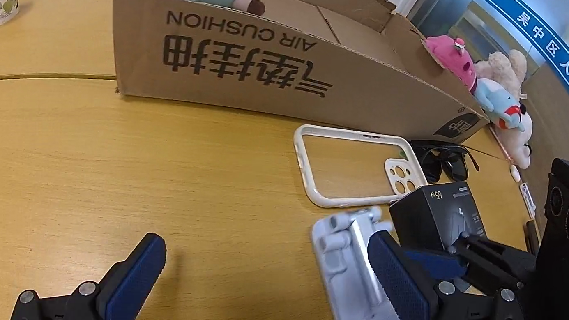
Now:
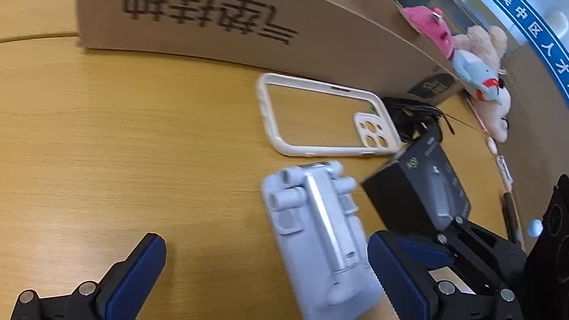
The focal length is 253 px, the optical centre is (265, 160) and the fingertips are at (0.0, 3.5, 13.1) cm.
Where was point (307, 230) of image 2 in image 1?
[349, 270]
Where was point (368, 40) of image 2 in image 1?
[397, 89]
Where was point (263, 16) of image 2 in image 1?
[300, 71]
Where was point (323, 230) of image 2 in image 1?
[364, 269]
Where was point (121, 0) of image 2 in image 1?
[161, 52]
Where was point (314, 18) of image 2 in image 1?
[348, 72]
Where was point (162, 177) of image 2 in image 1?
[203, 229]
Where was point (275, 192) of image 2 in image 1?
[323, 236]
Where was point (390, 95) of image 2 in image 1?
[418, 138]
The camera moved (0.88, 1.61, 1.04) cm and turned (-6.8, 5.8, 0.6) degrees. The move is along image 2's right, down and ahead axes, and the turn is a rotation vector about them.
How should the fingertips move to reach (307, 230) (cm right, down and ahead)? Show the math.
In image 1: (349, 270)
Lens distortion: too large to triangulate
Depth by eye ≈ 14.8 cm
Right of the camera = (x - centre x) * depth / focal length = (307 - 265) * 14.8 / 253 = 2.5 cm
Down from the camera = (y - centre y) * depth / focal length = (230 - 160) * 14.8 / 253 = 4.1 cm
Offset = (right, down, depth) - fingertips = (2.5, 4.1, 14.8) - (0.0, 3.5, 13.1) = (2.5, 0.6, 1.7) cm
Between the fingers? maybe
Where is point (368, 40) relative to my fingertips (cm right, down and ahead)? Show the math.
In image 1: (397, 89)
Lens distortion: too large to triangulate
Depth by eye ≈ 18.7 cm
Right of the camera ≈ 8.8 cm
Down from the camera ≈ -10.3 cm
Offset = (right, down, depth) - fingertips = (8.8, -10.3, 18.7) - (0.0, 3.5, 13.1) = (8.8, -13.8, 5.6) cm
Between the fingers? no
